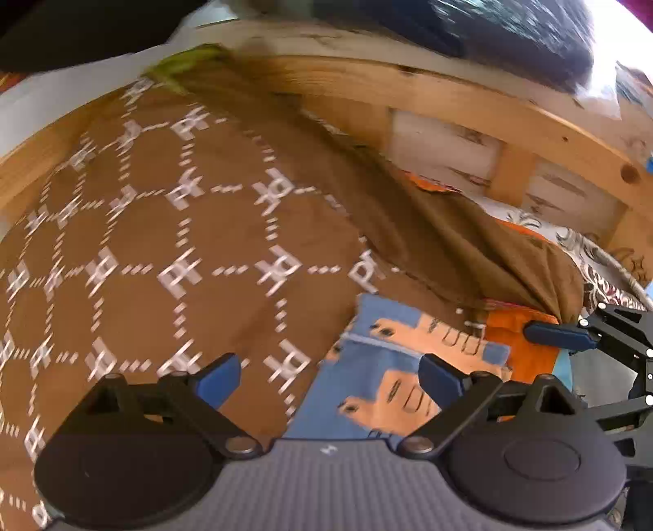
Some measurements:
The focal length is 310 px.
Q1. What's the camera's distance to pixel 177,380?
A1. 9.4 centimeters

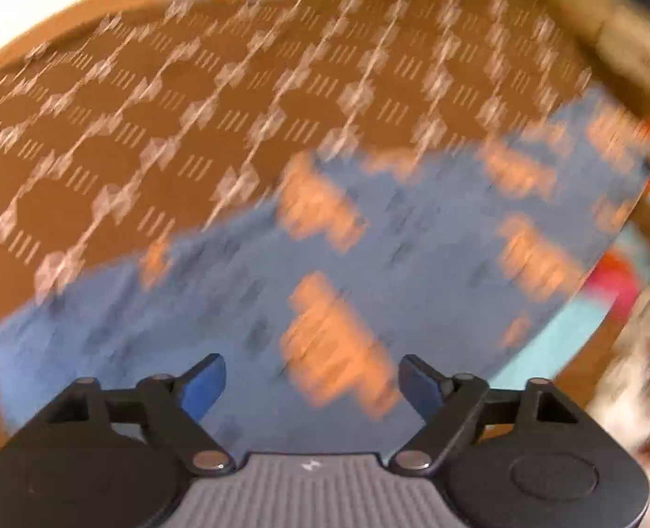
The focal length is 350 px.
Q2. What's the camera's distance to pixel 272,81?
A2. 33.4 centimeters

